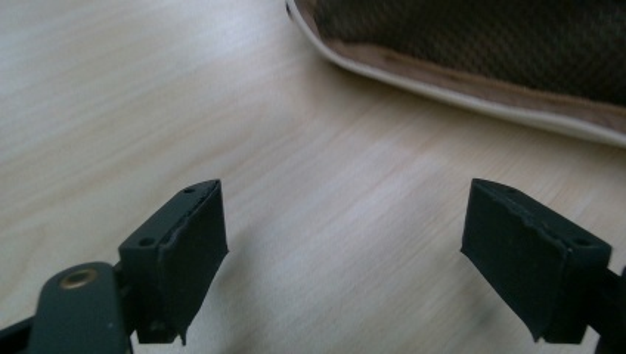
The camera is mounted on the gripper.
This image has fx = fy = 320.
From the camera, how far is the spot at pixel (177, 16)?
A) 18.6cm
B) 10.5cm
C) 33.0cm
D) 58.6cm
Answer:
A
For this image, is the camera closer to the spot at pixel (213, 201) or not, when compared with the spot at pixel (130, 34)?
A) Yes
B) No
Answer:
A
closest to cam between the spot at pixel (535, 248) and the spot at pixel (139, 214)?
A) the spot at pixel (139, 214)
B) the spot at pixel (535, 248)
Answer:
B
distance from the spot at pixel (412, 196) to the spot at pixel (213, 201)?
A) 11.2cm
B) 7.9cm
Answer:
B
